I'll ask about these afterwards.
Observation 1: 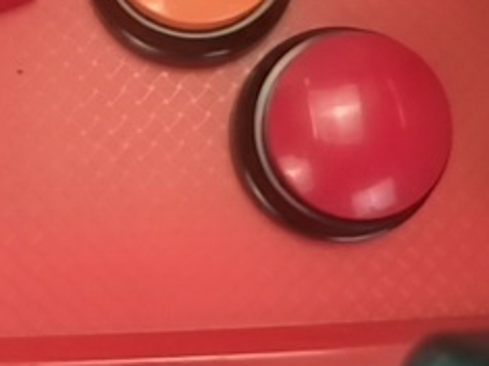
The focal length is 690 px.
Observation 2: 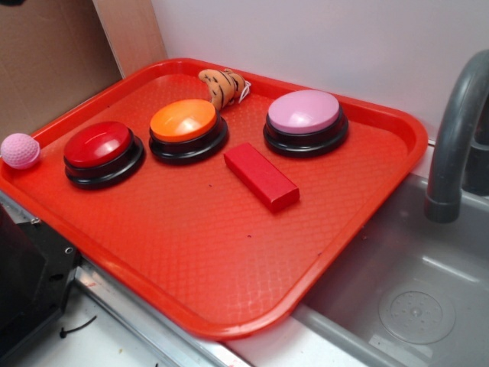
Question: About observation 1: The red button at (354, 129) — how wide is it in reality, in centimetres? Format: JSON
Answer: {"value_cm": 7.8}

